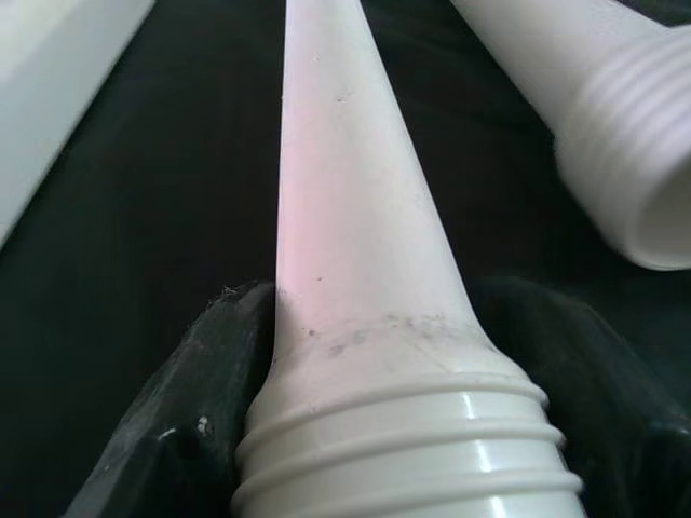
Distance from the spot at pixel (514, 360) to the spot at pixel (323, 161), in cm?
5.7 cm
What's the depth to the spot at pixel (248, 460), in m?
0.061 m
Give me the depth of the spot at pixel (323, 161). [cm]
9.9 cm
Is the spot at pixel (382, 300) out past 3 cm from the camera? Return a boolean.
true
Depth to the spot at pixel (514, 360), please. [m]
0.074 m
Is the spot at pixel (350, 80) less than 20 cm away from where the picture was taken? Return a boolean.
true
